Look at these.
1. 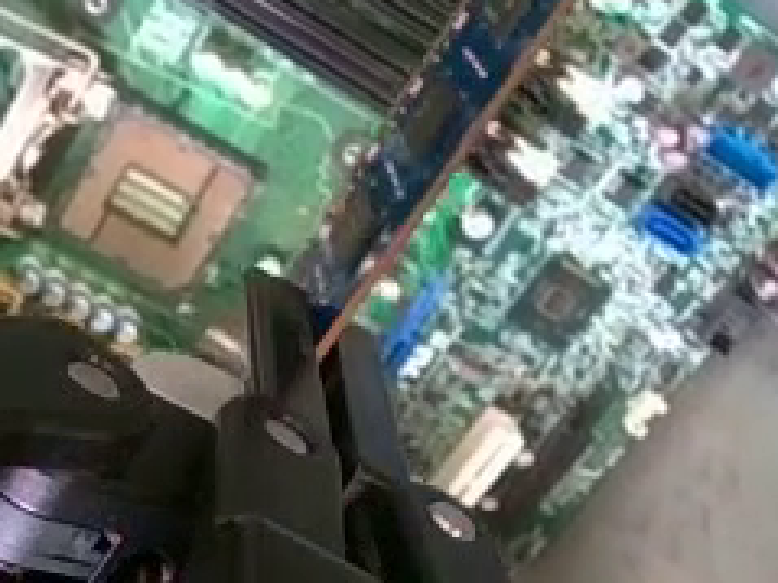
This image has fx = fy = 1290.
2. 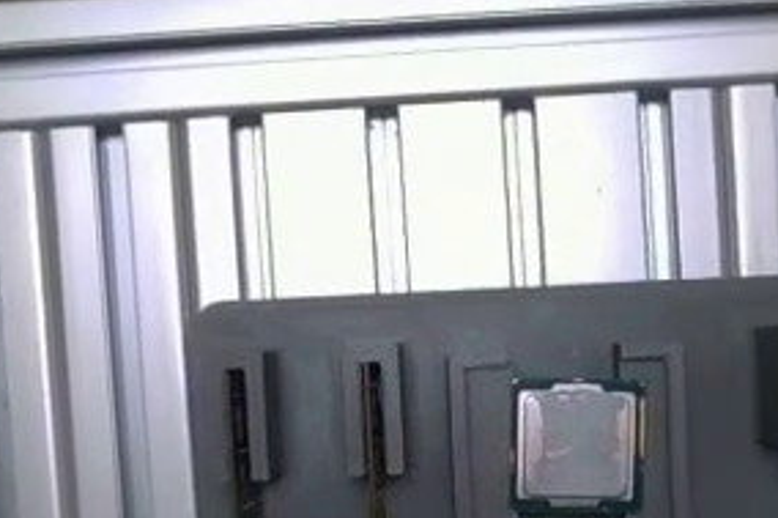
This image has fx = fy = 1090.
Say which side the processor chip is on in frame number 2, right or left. right
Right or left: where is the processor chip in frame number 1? left
